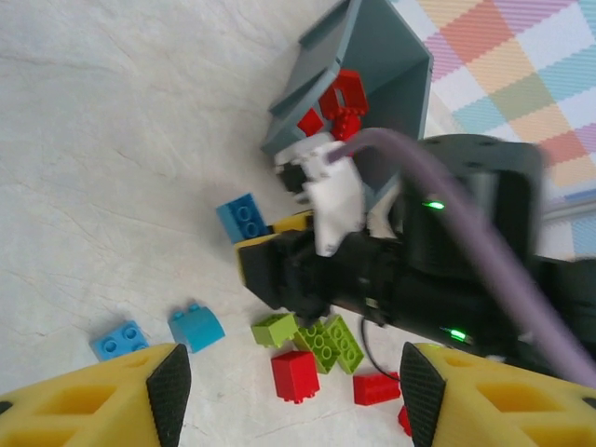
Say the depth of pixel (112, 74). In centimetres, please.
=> ~33.3cm.
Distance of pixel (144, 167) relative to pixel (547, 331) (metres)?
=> ~0.318m.
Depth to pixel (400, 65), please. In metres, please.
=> ~0.519m.
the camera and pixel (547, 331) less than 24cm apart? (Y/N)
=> Y.
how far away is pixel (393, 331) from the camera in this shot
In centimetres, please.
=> ~50.1cm.
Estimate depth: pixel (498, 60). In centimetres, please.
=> ~65.3cm.
